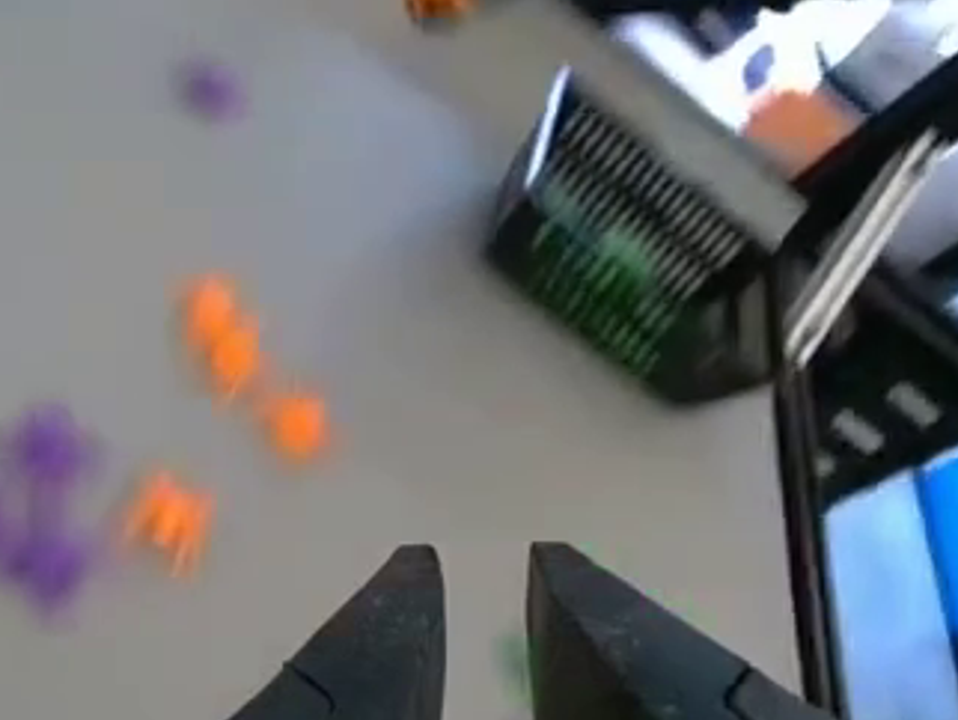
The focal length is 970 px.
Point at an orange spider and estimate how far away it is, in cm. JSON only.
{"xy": [171, 510], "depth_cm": 28.9}
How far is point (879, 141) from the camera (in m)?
0.586
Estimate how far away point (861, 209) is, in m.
0.587
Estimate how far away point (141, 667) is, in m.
0.259
